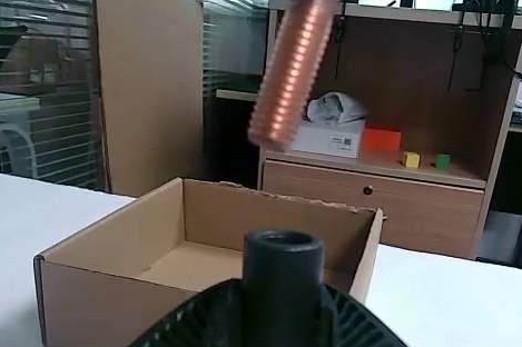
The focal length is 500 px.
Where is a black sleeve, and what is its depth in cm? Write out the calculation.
Position in the image: (282, 260)
Opposite edges: (241, 310), (319, 315)
Span in pixels = sqrt((319 - 241)^2 + (315 - 310)^2) = 78 px
Actual span ≈ 2.0 cm
Distance = focal length * actual span / span in pixels = 500 * 2.0 / 78 = 12.8 cm
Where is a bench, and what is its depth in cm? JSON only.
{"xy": [506, 344], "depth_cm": 30.9}
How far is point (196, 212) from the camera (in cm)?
39.8
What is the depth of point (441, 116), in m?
1.31
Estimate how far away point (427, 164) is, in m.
1.20
